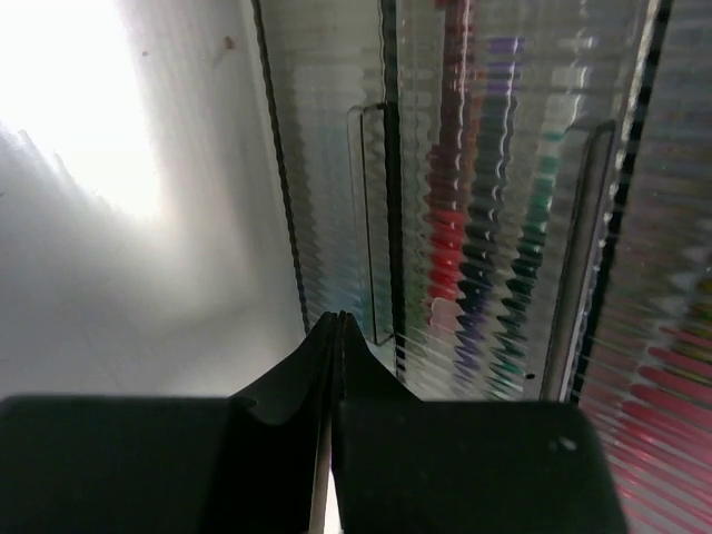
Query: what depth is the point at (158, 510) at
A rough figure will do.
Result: 3 centimeters
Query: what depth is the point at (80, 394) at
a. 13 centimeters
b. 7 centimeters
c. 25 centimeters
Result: a
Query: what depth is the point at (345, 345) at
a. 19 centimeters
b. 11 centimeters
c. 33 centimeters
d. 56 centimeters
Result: b
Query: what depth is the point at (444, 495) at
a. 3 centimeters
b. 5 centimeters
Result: a
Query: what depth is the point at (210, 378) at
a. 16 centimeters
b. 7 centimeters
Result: a
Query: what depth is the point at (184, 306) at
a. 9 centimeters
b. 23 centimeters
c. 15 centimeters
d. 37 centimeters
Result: c
